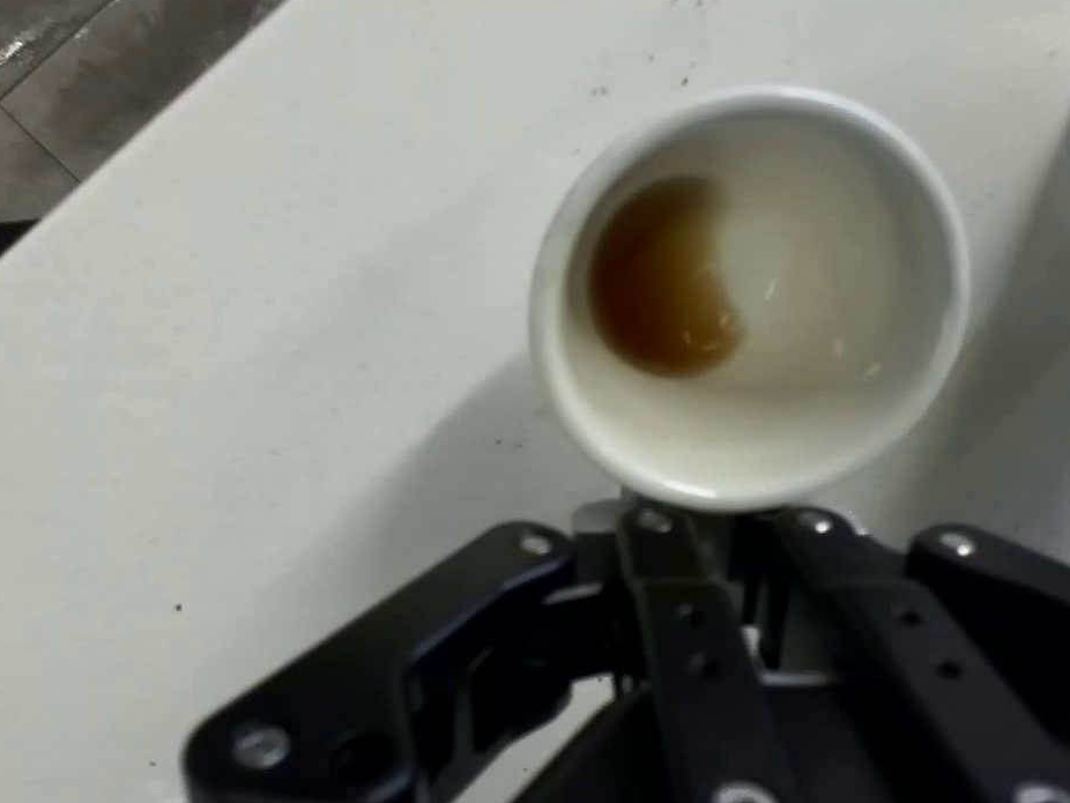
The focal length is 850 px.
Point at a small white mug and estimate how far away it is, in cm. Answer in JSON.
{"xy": [842, 261], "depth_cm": 14.3}
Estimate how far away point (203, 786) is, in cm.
8.1
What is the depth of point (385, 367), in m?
0.191
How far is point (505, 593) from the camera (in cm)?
11.3
